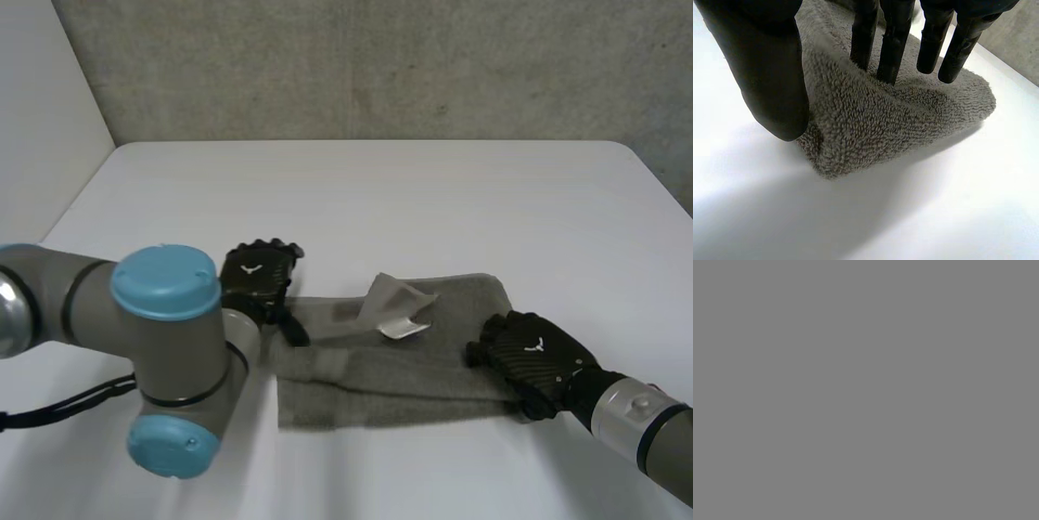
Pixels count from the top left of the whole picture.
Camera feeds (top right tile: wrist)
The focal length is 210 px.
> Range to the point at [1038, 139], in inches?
About 14.9 inches from the camera.
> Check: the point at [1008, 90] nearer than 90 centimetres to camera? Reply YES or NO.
YES
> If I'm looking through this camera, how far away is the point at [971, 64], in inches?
Maybe 20.4 inches.
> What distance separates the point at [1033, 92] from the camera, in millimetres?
The camera is 511 millimetres from the point at [1033, 92].
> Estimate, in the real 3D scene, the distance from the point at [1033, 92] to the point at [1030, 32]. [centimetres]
roughly 18.3 centimetres
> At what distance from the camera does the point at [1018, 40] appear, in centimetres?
It's 59.0 centimetres away.
